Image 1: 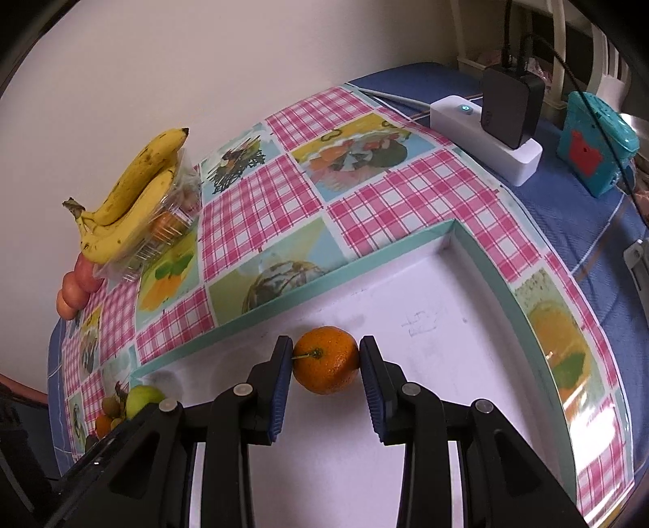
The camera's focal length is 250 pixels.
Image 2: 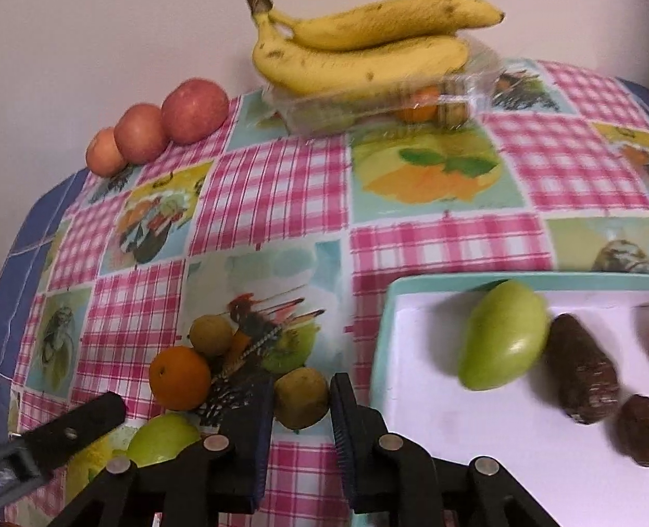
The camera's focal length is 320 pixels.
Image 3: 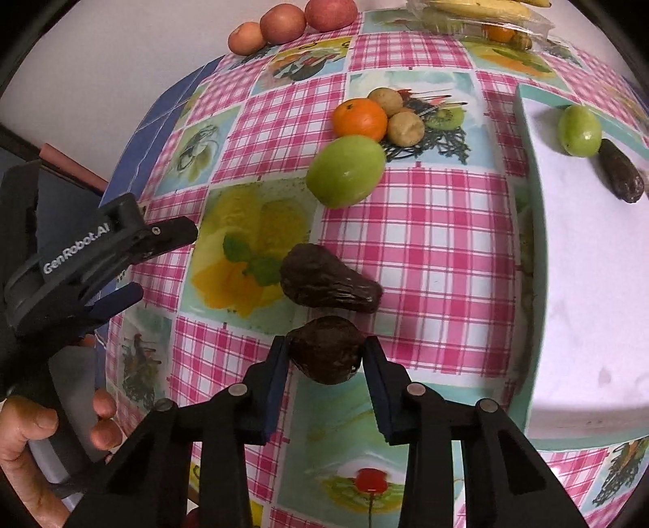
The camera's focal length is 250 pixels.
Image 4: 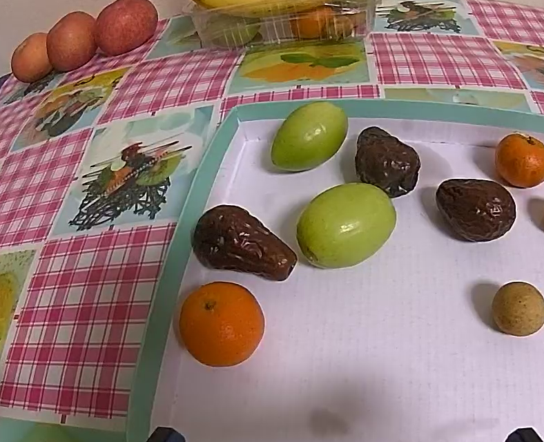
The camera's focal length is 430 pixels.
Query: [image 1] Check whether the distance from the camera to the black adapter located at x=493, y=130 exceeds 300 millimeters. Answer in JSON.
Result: {"value": false}
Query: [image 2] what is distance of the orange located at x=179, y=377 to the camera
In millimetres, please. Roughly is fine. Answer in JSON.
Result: {"value_mm": 152}
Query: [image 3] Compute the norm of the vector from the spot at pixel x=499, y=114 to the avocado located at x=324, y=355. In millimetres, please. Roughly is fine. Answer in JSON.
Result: {"value_mm": 214}
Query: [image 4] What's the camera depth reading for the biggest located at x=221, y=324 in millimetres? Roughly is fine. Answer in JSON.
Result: {"value_mm": 177}
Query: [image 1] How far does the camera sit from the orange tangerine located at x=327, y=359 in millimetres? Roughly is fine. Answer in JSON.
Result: {"value_mm": 116}
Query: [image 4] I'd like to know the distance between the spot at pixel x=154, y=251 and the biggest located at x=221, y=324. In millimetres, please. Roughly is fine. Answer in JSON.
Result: {"value_mm": 97}
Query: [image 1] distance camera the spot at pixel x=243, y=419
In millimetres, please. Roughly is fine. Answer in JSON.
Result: {"value_mm": 68}
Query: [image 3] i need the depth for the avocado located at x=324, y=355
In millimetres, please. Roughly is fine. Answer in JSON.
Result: {"value_mm": 107}
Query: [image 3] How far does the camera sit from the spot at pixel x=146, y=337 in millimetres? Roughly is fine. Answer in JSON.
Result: {"value_mm": 204}
